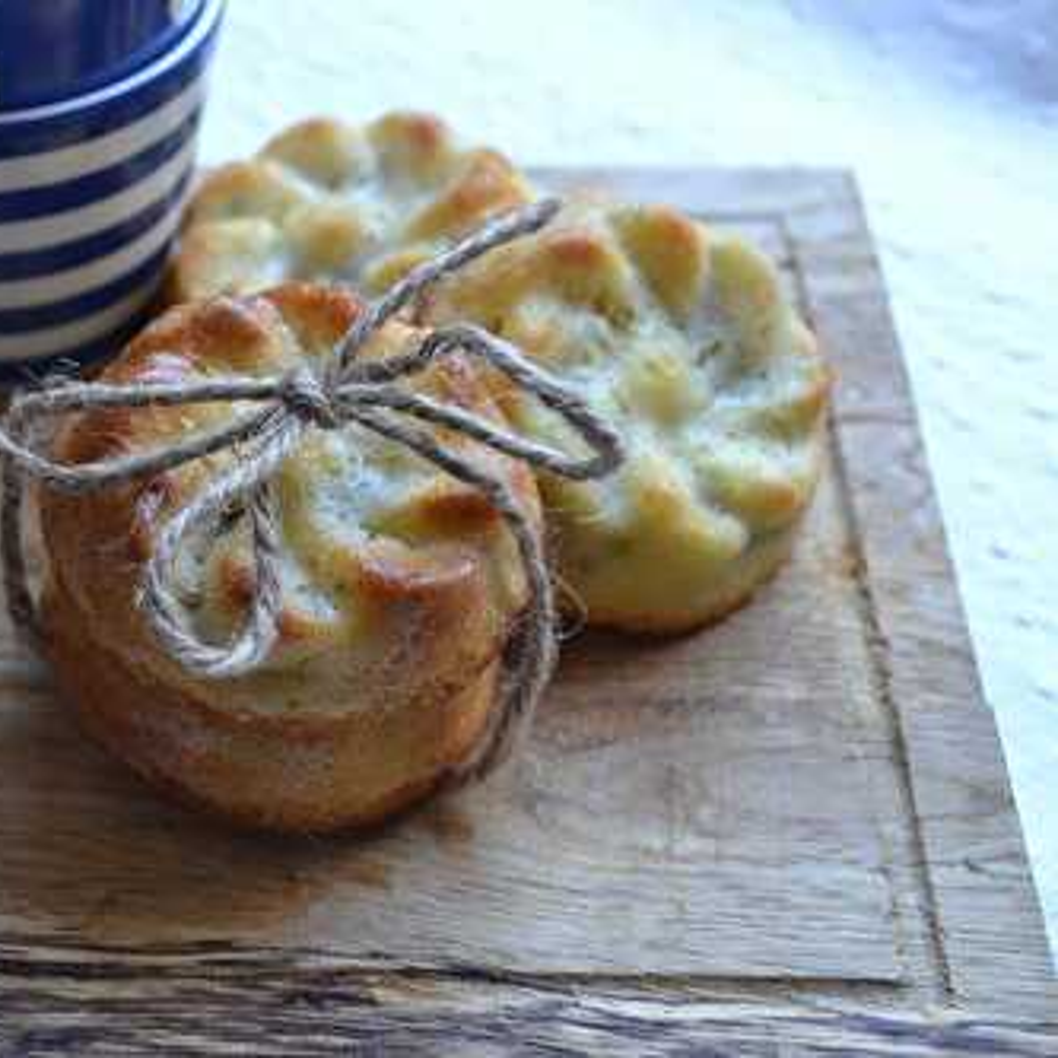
Prompt: Guess the length of the jute twine bow seen at (278,443). Reply in plain English.
Response: About 8.6 centimetres.

Prompt: The golden brown cake seen at (344,589) width? Reply in plain English.
Response: 7.2 centimetres, roughly.

